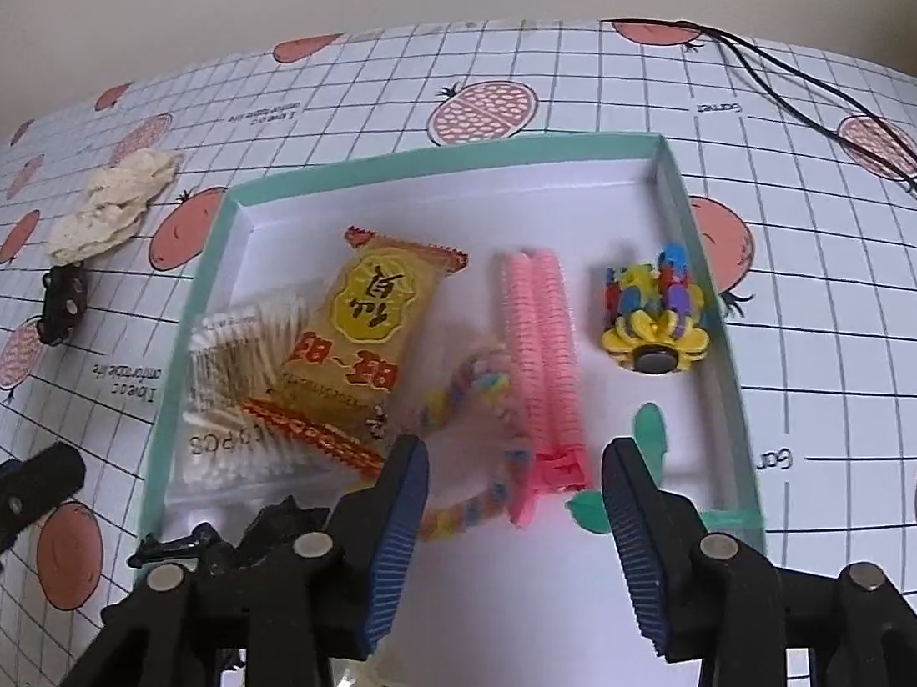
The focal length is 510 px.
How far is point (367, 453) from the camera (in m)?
0.17
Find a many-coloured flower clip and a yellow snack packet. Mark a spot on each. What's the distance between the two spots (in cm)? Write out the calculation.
Many-coloured flower clip: pixel (655, 323), depth ~ 17.2 cm
Yellow snack packet: pixel (366, 352), depth ~ 17.4 cm
Gap across the image ~ 10.1 cm
Depth gap = 17.4 - 17.2 = 0.2 cm
Straight-line distance = sqrt(gap across the image**2 + depth gap**2) = sqrt(10.1**2 + 0.2**2) = 10.1 cm
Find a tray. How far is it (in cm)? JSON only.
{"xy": [667, 194], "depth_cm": 22.4}
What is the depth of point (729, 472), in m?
0.16
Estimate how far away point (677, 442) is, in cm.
18.2
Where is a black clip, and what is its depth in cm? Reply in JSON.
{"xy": [249, 539], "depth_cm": 15.1}
